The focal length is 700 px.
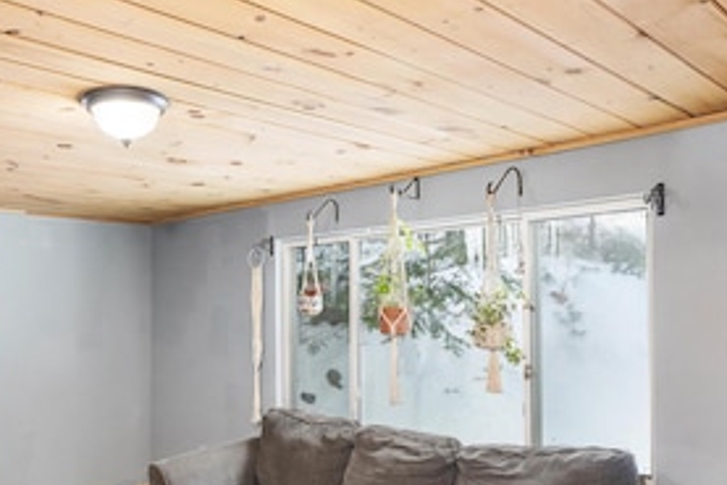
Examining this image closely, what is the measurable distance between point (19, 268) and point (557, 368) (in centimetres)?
342

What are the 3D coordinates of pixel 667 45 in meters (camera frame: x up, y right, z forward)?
(0.52, 0.78, 2.15)

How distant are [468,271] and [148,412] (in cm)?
290

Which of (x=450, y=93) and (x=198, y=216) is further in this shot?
(x=198, y=216)

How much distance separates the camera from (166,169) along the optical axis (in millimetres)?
3379

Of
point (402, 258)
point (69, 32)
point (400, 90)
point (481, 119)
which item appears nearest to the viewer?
point (69, 32)

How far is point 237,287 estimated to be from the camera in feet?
15.5

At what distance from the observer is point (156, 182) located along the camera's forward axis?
371 cm

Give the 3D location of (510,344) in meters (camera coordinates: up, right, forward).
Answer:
(-0.47, 0.61, 3.29)

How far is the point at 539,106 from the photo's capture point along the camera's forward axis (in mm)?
2664

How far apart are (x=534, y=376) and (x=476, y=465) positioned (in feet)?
1.87

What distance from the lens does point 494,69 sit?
2.23m

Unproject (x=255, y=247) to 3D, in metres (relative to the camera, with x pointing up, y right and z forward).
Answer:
(-0.04, -0.74, 4.61)

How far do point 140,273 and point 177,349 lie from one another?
2.23 ft

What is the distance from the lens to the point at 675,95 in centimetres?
266

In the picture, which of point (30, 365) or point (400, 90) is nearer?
point (400, 90)

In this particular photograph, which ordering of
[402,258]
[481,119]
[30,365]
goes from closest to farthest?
[481,119], [402,258], [30,365]

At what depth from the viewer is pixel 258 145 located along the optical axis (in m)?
3.00

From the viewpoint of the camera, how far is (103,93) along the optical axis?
84.3 inches

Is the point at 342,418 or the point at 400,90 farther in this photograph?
the point at 342,418

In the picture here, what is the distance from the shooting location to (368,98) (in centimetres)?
244

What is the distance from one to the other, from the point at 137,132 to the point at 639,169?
2.05 meters

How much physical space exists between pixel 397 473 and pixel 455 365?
731mm
